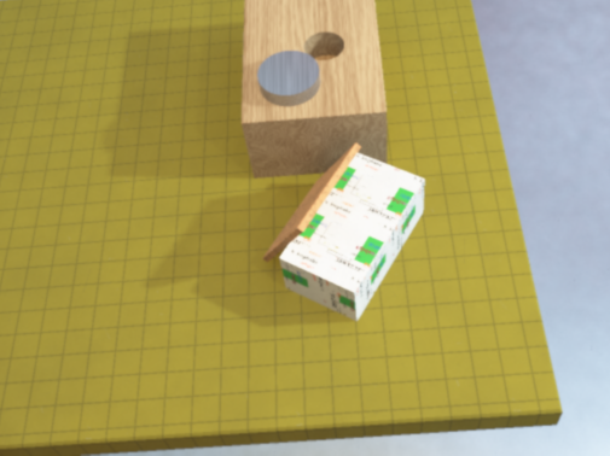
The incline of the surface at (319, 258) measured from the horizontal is 0°.
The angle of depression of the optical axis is 56°.
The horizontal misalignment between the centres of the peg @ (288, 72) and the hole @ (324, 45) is 2 inches.
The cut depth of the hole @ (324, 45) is 1 inch.
